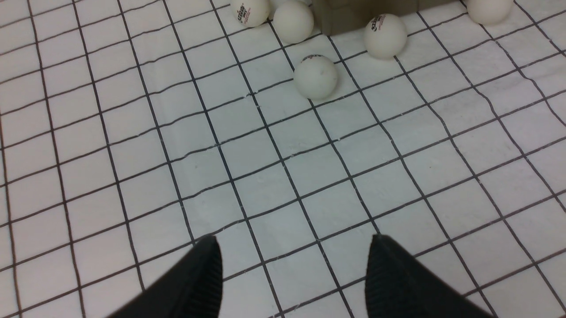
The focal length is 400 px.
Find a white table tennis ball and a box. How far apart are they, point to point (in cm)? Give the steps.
White table tennis ball: at (386, 29), depth ≈ 36.4 cm
Box: at (342, 16), depth ≈ 37.4 cm
Difference in the image plane ≈ 4.1 cm
Depth difference = 37.4 − 36.4 = 1.0 cm
Distance = √(difference in the image plane² + depth difference²) = √(4.1² + 1.0²) = 4.2 cm
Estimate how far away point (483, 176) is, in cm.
33.8
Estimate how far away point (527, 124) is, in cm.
35.5
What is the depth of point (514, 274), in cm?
30.4
